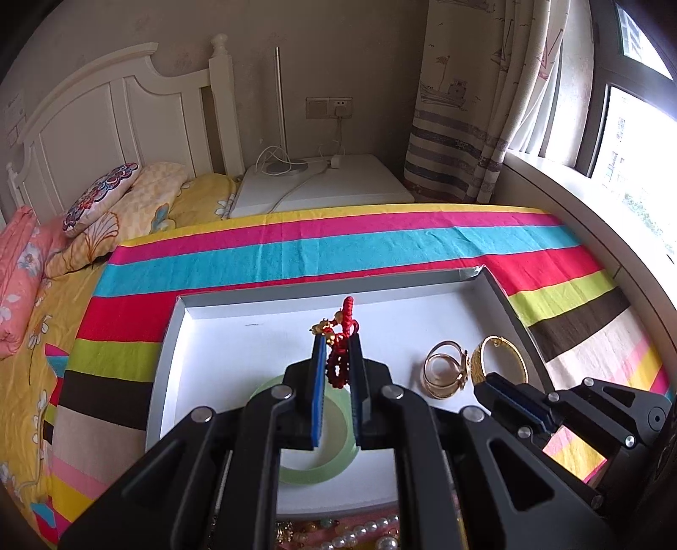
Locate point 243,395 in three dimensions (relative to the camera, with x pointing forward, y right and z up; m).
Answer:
(0.171, -0.070, -0.087)

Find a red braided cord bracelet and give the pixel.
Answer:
[340,360]

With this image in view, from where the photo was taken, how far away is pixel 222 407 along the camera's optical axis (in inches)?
6.38

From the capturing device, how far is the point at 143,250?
0.304 meters

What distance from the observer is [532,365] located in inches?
6.31

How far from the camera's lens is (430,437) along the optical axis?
0.189 ft

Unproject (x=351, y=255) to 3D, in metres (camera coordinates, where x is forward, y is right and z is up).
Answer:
(0.290, 0.015, 0.025)

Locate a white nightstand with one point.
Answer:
(321, 186)

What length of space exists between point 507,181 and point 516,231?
11.47 inches

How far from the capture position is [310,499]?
11.9 cm

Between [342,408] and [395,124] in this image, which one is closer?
[342,408]

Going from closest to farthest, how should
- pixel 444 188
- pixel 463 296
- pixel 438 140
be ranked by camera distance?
pixel 463 296
pixel 438 140
pixel 444 188

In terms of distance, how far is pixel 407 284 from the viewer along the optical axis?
0.752 ft

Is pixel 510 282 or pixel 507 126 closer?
pixel 510 282

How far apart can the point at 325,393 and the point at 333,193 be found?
637 millimetres

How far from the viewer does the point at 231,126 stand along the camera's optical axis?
0.775 metres

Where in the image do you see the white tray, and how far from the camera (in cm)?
(237, 338), 20.7 cm

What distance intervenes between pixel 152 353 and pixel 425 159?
31.94 inches

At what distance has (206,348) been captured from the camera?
0.649 feet

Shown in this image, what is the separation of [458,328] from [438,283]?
1.85 inches
